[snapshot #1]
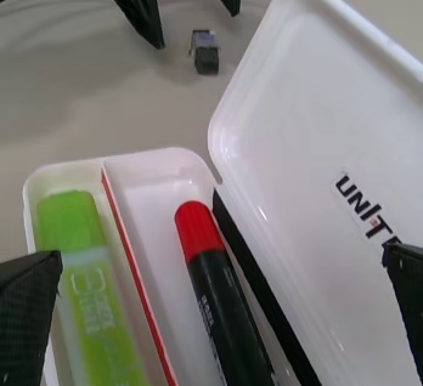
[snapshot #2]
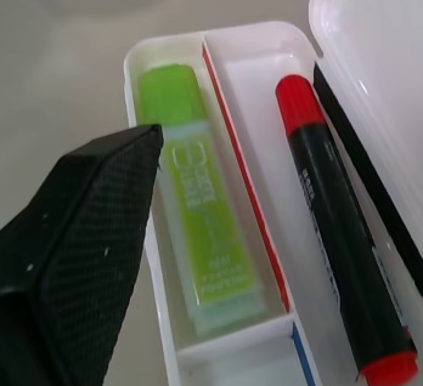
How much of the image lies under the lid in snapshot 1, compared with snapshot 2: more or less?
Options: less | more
less
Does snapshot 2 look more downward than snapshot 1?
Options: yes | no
yes
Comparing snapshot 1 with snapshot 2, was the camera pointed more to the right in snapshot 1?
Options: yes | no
yes
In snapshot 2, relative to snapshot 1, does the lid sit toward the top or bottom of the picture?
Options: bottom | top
top
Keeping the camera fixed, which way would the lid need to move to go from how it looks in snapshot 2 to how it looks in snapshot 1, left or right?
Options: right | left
left
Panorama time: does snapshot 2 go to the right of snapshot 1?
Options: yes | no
no
